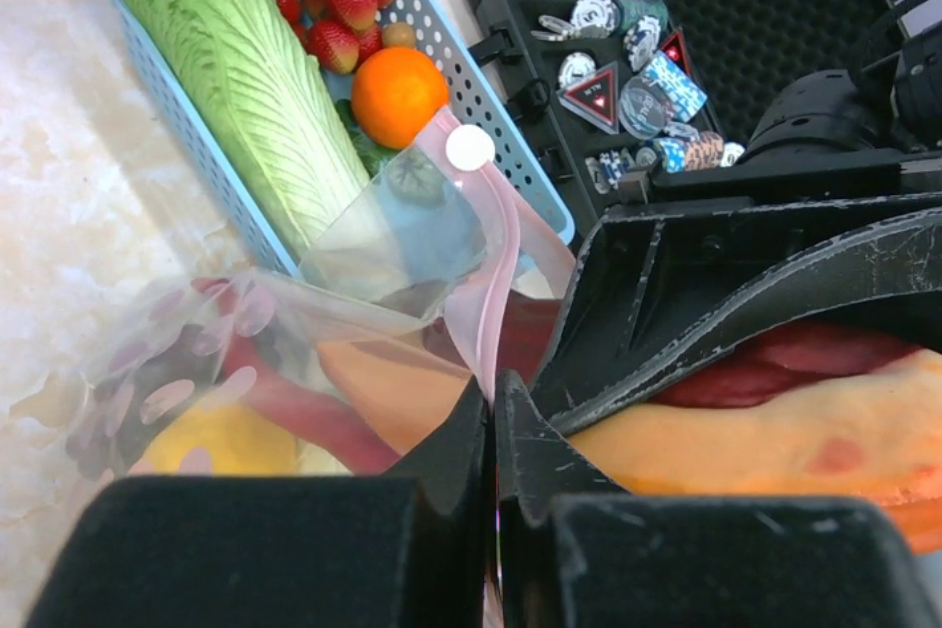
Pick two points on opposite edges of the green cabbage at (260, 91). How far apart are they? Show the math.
Real size ≈ 7.4 cm
Opposite edges: (209, 125), (312, 58)
Size in the image = √((312 - 209)² + (125 - 58)²) = 123 px
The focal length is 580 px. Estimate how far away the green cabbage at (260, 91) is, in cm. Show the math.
Depth = focal length × real size / size in the image = 580 × 7.4 / 123 = 34.9 cm
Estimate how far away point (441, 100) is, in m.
0.448
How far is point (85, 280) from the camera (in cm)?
35.8
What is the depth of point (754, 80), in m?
0.618
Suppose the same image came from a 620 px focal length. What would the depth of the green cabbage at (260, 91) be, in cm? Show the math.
Depth = focal length × real size / size in the image = 620 × 7.4 / 123 = 37.3 cm
